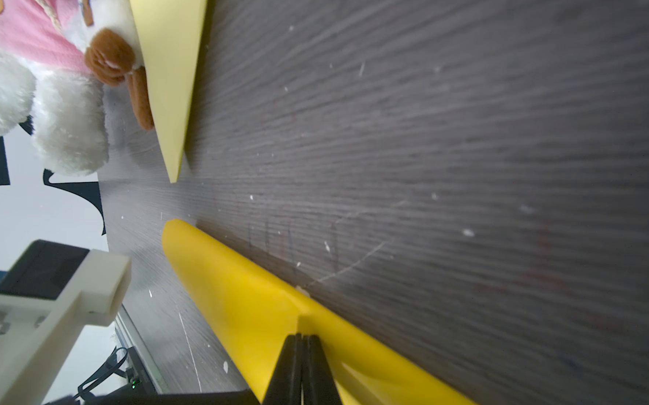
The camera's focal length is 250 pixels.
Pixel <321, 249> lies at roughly 3.7 inches from the camera.
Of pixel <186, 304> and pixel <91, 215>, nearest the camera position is pixel <186, 304>.
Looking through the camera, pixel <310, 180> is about 3.7 inches away.
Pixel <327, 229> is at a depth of 3.6 inches.
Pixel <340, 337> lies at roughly 3.4 inches from the camera.
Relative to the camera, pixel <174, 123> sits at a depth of 5.9 inches.
